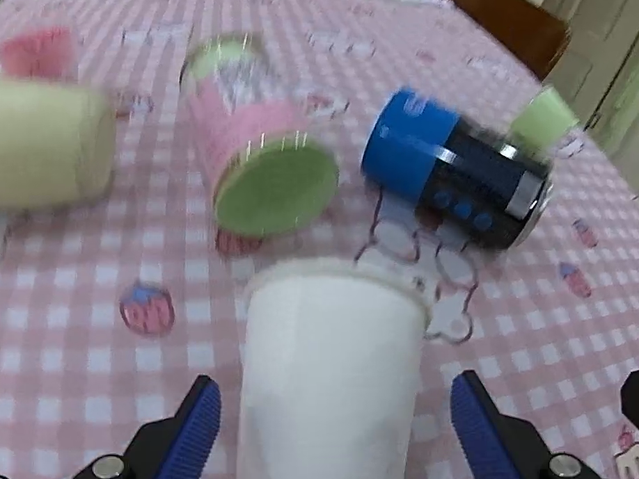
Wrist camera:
> Using depth, how far is the pink checked tablecloth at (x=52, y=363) from the green lid at (x=268, y=161) in inches? Round it. Answer in a sentence.
Going straight from the pink checked tablecloth to the green lid covers 5 in.
> Tell me if the green lid is wider than 4.2 in. (yes/no)
No.
> Length of the straight line joining the blue-capped black can at (x=463, y=168) and the cream cup at (x=17, y=154) in inches? Round it. Answer in a sentence.
The distance separating the blue-capped black can and the cream cup is roughly 10 in.
